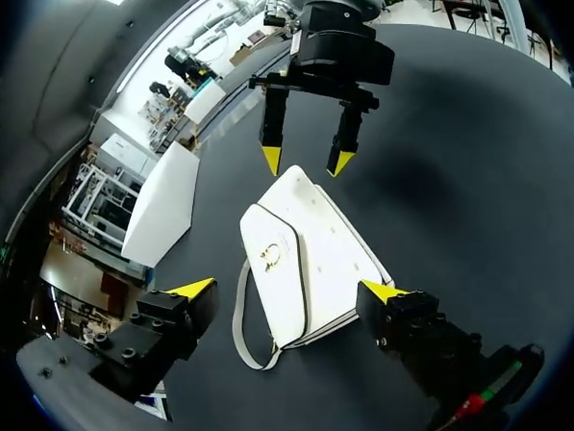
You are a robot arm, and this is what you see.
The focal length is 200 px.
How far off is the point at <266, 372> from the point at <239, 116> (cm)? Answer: approx. 82.7 cm
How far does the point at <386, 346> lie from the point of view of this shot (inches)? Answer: approx. 2.8 in
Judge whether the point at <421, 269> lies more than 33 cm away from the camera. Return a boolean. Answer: false
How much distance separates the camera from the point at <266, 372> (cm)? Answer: approx. 22.0 cm
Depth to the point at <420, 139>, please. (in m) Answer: approx. 0.235 m
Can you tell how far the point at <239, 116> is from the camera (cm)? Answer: approx. 74.4 cm
